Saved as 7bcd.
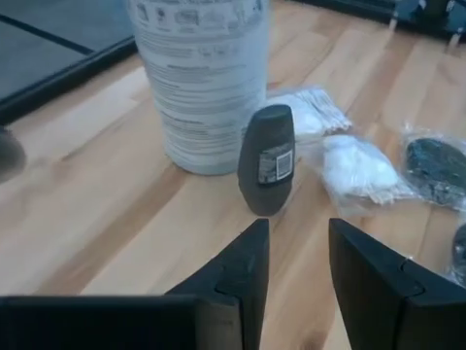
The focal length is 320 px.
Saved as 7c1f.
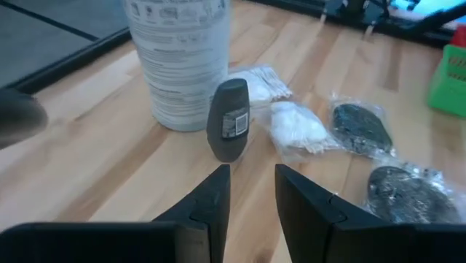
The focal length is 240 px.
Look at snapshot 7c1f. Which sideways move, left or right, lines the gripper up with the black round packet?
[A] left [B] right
B
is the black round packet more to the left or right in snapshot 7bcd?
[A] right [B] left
A
